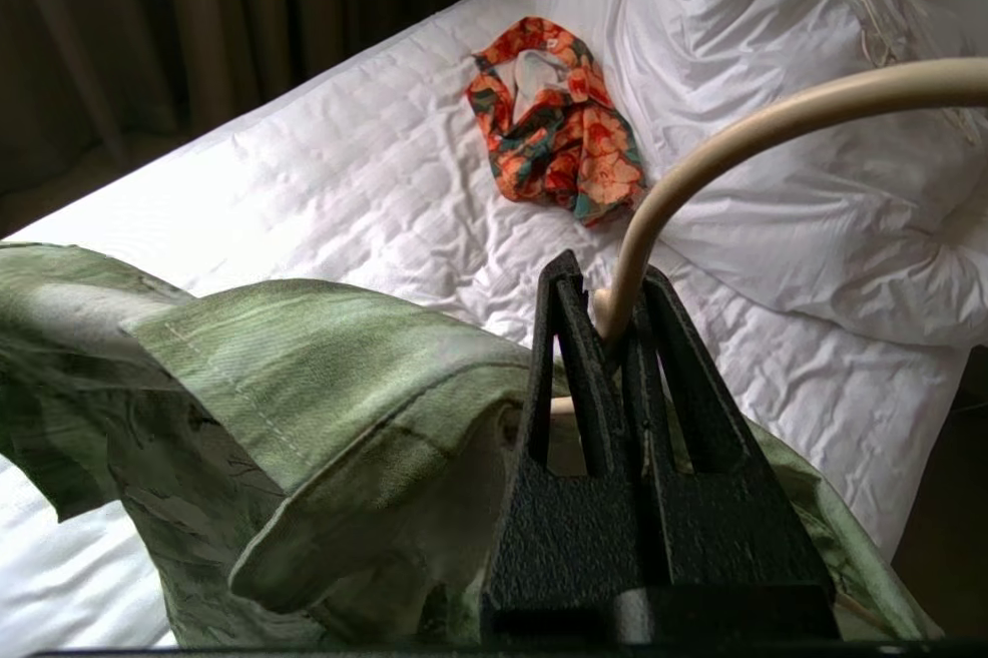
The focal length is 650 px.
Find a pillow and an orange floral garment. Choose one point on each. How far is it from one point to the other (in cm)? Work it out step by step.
Pillow: pixel (864, 228), depth ~ 97.3 cm
Orange floral garment: pixel (561, 148), depth ~ 103.1 cm
Gap in the image plane ~ 47.7 cm
Depth gap = 103.1 - 97.3 = 5.8 cm
Total distance = sqrt(gap in the image plane**2 + depth gap**2) = sqrt(47.7**2 + 5.8**2) = 48.1 cm
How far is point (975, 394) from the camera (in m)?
1.573
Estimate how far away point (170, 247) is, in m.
0.873
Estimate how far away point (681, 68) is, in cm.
101.1
